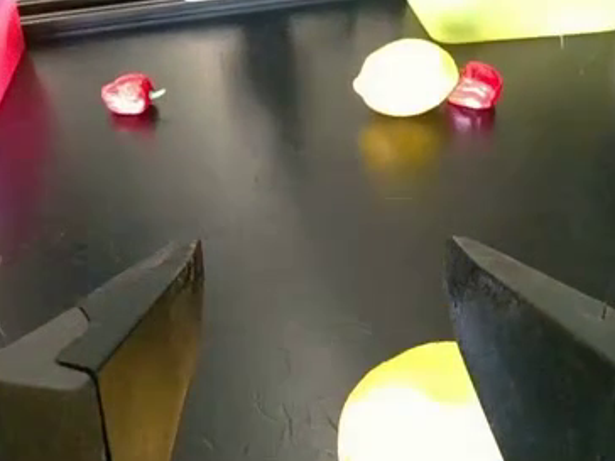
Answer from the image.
1. Is the list [the red pepper at (129, 95), the yellow fruit at (406, 81)] already sorted by image x from largest to smallest, with x growing rightward?
A. no
B. yes
A
2. Which way, rightward or leftward in the camera's view, must the yellow fruit at (406, 81) be slid to knock into the red pepper at (129, 95)?
A. rightward
B. leftward
B
